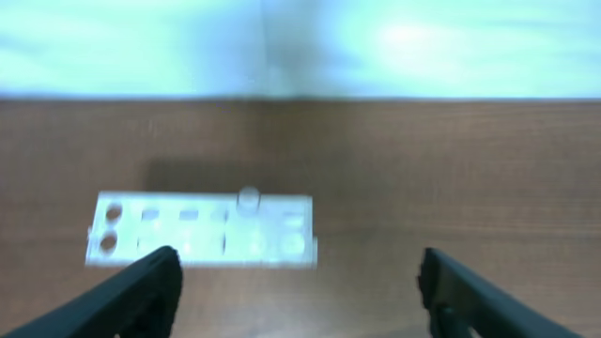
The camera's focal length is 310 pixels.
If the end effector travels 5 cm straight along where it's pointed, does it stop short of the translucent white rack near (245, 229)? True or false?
true
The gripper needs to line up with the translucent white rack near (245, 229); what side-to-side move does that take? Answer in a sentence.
The side offset from the fingertips to the translucent white rack near (245, 229) works out to 4.5 cm left.
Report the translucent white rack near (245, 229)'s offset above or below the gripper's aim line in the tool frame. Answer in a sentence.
The TCP, moving up or down in the tool frame to center on the translucent white rack near (245, 229), needs to go 8.3 cm down.
